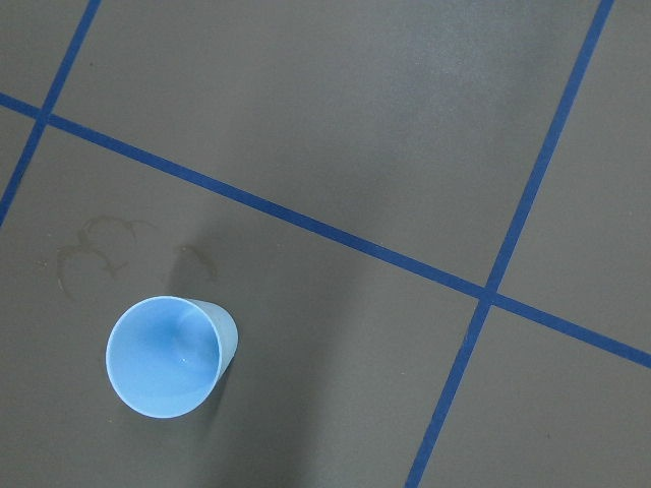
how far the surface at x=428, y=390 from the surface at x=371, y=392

Around 4.5 centimeters.

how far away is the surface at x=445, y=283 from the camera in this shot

Around 37.2 centimeters.

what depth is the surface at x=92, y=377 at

Around 38.5 centimeters.

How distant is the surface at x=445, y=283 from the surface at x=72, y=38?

Around 37.6 centimeters.

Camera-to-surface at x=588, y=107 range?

Around 37.3 centimeters.

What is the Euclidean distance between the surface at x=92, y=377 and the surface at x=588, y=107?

Around 45.8 centimeters.

